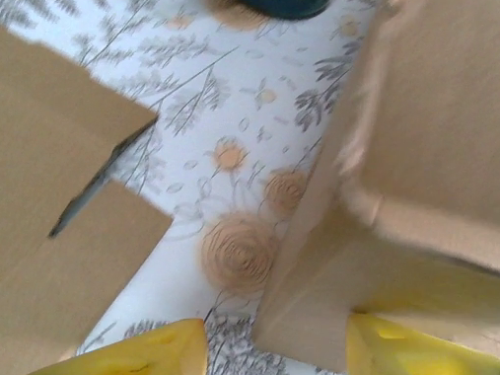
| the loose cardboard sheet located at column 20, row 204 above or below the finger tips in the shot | above |
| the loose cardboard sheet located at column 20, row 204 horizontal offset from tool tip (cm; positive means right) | -11.0 |
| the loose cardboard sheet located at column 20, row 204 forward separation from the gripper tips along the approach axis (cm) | 7.6 |
